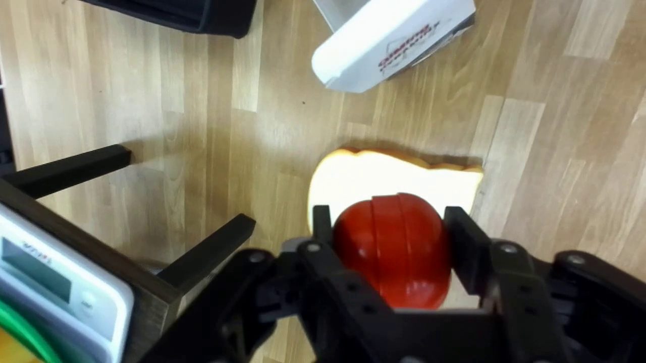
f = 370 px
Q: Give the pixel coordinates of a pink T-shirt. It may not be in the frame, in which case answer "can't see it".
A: can't see it
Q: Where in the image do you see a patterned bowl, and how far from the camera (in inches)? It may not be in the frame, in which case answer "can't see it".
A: can't see it
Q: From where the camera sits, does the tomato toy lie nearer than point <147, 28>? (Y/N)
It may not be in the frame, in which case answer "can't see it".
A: Y
